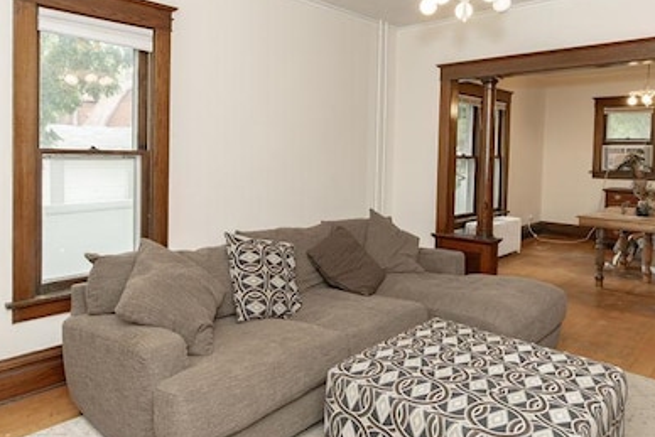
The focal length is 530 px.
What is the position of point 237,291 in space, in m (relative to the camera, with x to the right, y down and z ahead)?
(-0.52, 0.42, 3.08)

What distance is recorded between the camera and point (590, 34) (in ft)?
14.1

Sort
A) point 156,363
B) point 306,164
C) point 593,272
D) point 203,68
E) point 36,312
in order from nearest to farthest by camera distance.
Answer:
point 156,363
point 36,312
point 203,68
point 306,164
point 593,272

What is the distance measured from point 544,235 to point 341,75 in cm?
584

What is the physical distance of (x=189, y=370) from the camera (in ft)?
7.33

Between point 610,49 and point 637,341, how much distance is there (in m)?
2.31

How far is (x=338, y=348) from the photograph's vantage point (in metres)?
2.73

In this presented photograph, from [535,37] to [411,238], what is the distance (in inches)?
82.1

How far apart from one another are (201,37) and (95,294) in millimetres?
2056

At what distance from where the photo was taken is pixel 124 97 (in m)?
3.47

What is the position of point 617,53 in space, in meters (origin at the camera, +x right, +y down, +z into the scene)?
(2.29, -1.31, 4.17)

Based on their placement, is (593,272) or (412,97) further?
(593,272)

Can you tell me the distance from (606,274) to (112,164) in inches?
226

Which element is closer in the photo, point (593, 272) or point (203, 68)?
point (203, 68)

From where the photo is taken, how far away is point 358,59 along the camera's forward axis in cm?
522

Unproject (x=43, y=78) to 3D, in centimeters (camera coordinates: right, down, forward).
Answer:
(-168, -83, 307)

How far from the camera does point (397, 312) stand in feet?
10.6

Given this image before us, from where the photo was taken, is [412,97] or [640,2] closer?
[640,2]

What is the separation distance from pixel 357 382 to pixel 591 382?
3.20ft

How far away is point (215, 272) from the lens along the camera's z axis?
10.3 feet

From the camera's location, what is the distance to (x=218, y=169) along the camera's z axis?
4043 millimetres

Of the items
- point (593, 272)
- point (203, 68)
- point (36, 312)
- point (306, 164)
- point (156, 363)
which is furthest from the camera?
point (593, 272)

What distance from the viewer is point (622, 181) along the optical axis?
336 inches
